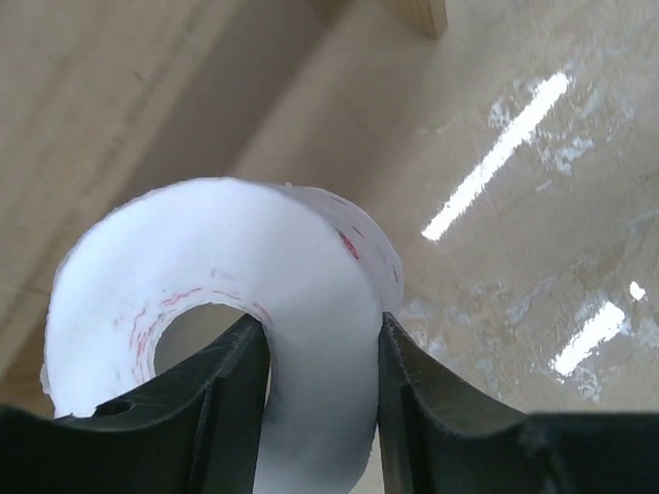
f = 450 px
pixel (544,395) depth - 315 mm
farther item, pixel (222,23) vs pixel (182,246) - Pixel (222,23)
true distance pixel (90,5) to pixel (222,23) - 56 mm
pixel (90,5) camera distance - 180 mm
